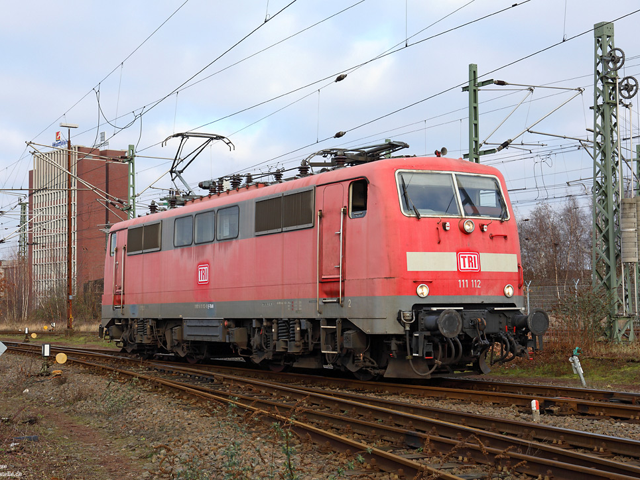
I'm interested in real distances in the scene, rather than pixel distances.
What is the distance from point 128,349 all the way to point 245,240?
7.72 m

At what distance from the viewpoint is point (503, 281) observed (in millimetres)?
12143

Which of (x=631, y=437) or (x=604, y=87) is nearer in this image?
(x=631, y=437)

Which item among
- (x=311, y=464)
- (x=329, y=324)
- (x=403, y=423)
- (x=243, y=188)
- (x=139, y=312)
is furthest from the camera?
(x=139, y=312)

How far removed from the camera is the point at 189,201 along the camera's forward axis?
17.6 m

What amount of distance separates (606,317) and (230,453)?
12.3 metres

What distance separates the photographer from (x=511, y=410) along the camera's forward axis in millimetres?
9840

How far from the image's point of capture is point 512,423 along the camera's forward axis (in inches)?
323

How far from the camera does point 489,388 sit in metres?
12.0

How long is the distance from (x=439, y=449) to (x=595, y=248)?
434 inches

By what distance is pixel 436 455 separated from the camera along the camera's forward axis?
7411 mm

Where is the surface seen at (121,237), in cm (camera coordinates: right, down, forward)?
(-585, -9, 2060)

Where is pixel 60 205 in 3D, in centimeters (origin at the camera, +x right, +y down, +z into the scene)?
(-2776, -372, 7453)

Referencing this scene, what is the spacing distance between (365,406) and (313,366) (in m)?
3.84

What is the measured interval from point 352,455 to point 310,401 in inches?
139

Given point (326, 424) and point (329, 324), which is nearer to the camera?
point (326, 424)

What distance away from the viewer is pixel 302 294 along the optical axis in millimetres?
12973

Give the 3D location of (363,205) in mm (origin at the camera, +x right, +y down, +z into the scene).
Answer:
(743, -580, 11925)

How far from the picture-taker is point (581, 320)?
16070mm

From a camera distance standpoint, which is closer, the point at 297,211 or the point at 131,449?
the point at 131,449

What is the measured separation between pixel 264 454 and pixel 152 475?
126 centimetres

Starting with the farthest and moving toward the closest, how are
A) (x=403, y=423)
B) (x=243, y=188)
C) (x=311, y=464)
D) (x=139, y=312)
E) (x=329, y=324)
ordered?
(x=139, y=312)
(x=243, y=188)
(x=329, y=324)
(x=403, y=423)
(x=311, y=464)

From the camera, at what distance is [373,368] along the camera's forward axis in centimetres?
1234
